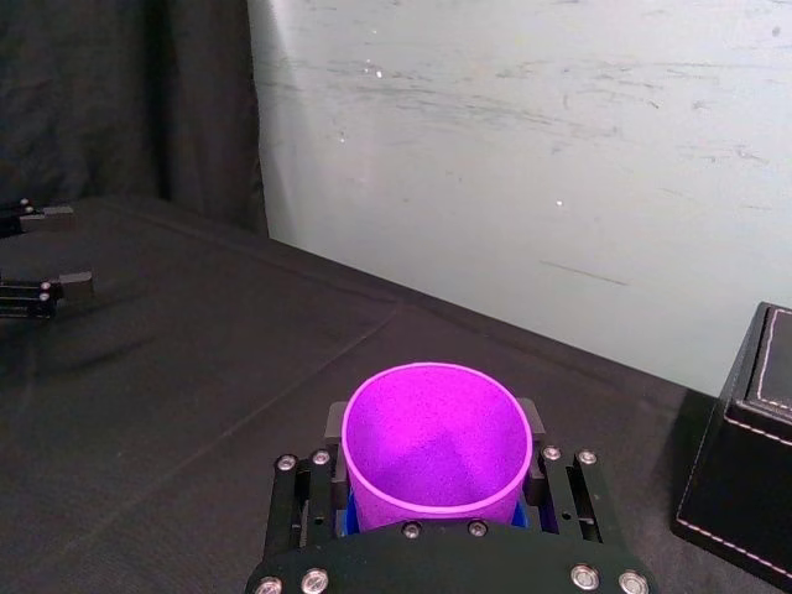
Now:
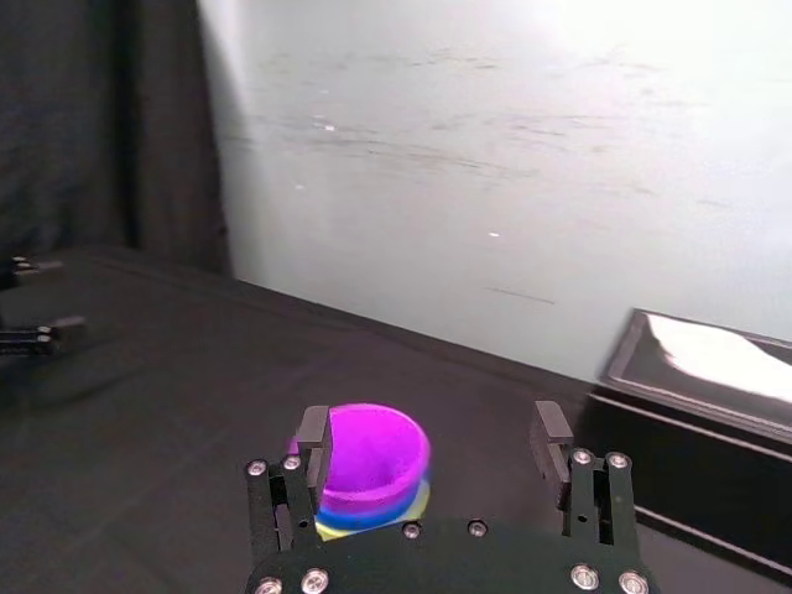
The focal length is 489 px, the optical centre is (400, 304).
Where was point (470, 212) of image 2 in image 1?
[534, 175]
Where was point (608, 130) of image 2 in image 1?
[715, 81]
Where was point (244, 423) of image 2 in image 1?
[273, 408]
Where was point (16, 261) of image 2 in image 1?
[22, 205]
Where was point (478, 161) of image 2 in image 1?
[548, 116]
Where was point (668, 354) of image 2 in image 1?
out of view
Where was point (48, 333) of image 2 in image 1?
[48, 290]
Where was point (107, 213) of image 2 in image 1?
[137, 160]
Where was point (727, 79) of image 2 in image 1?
out of view
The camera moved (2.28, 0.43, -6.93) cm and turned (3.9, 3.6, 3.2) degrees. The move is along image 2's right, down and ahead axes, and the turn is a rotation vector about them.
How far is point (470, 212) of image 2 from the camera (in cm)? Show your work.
In image 1: (534, 175)
Lens distortion: small
Without the rotation = (534, 175) rotated by (-3.9, -3.6, -3.2) degrees = (493, 205)
Parallax in x = 493 − 470 = 23 px
Pixels from centre = 493 − 400 = 93 px
Depth = (focal length × move right − pixels from centre × move ahead) / parallax = (489 × 2.28 − 93 × (-6.93)) / 23 = (1114.92 − (-644.49)) / 23 = 1759.41 / 23 = 76.5 cm
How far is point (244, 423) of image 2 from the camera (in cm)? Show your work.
In image 1: (273, 408)
Lens distortion: small
Without the rotation = (273, 408) rotated by (-3.9, -3.6, -3.2) degrees = (244, 454)
Parallax in y = 454 − 423 = 31 px
Pixels from centre = 454 − 304 = 150 px
Depth = (focal length × move down − pixels from centre × move ahead) / parallax = (489 × 0.43 − 150 × (-6.93)) / 31 = (210.27 − (-1039.5)) / 31 = 1249.77 / 31 = 40.3 cm
